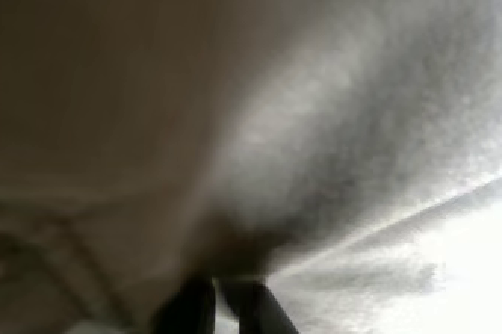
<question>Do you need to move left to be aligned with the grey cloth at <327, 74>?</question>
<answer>No</answer>
